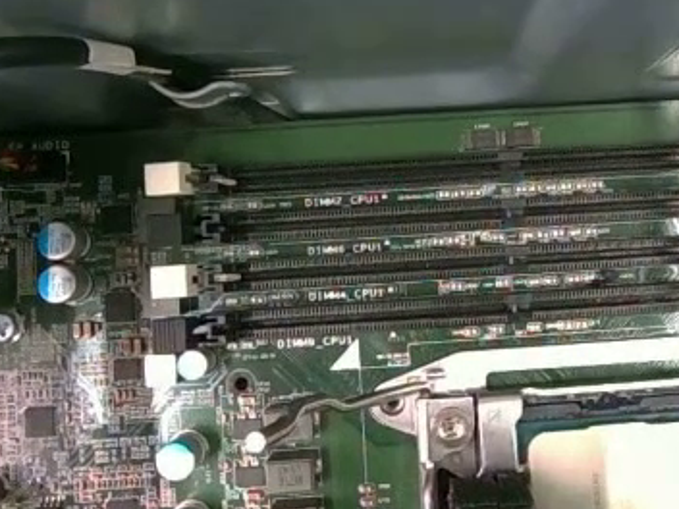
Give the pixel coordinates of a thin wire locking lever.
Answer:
[305,409]

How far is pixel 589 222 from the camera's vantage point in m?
0.162

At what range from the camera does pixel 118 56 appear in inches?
5.11

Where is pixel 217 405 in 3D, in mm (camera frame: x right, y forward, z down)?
(-26, 171, 32)

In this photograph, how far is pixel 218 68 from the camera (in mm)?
145

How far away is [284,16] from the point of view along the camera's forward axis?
4.52 inches

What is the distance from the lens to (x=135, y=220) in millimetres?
173

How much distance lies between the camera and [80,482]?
0.174m

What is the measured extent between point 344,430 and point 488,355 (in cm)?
3.5

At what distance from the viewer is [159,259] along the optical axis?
0.510ft

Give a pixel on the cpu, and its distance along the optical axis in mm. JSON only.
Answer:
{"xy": [624, 484], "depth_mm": 155}

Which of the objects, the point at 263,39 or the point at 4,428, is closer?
the point at 263,39

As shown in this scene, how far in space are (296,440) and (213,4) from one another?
0.096 meters

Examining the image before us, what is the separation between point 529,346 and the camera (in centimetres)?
16.4

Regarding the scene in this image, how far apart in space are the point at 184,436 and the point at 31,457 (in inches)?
1.34

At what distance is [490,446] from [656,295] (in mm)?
49

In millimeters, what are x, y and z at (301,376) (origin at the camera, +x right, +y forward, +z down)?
(-8, 170, 26)

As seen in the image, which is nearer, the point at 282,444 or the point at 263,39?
the point at 263,39
